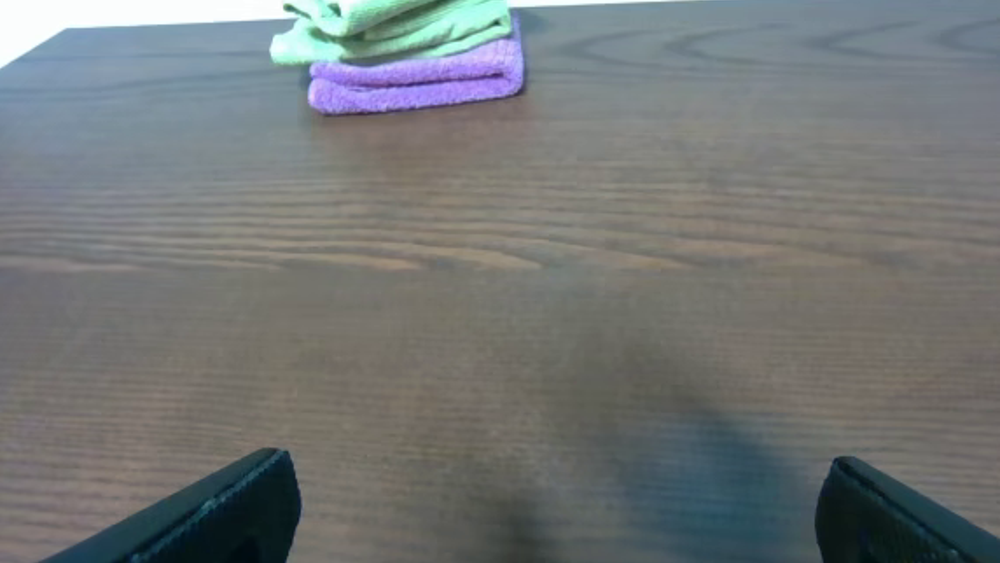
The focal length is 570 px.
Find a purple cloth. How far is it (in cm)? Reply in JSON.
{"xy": [476, 76], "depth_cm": 40.4}
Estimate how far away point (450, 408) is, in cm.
23.3
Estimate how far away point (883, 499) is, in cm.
7.8
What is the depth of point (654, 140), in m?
0.362
